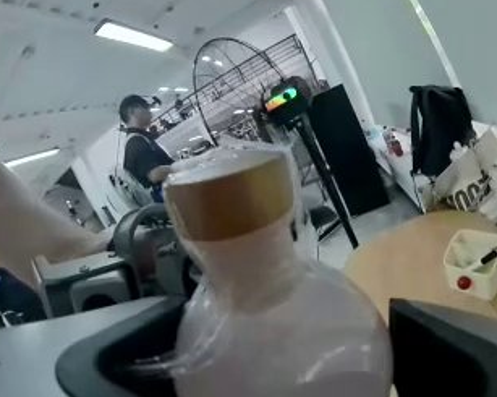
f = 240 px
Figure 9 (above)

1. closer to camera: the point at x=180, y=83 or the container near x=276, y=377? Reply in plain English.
That's the container near x=276, y=377.
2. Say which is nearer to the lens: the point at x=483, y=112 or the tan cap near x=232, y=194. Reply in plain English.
The tan cap near x=232, y=194, I think.
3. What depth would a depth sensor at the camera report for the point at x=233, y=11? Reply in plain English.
It's about 345.7 cm away.
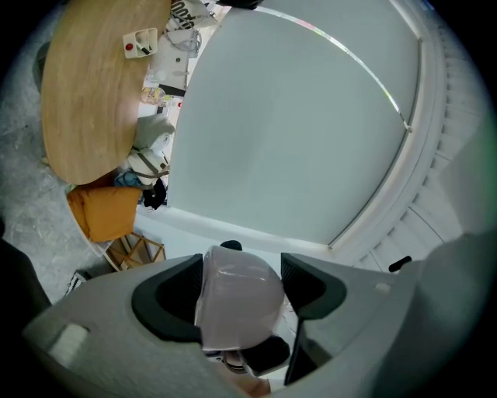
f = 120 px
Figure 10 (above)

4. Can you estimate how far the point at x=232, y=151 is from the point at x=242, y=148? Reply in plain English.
Close to 7.7 cm.
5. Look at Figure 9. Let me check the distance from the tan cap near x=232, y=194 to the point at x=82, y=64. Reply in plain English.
Roughly 407.5 cm.
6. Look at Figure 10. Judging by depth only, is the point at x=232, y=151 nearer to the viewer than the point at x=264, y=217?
yes
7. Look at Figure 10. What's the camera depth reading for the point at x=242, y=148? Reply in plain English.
I'd say 73.9 cm.
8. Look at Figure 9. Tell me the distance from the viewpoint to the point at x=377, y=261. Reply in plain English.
Approximately 72.2 cm.
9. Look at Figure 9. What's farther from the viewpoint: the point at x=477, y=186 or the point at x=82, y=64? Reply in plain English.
The point at x=82, y=64 is further away.
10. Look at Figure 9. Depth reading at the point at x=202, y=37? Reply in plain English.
Depth: 385.0 cm.
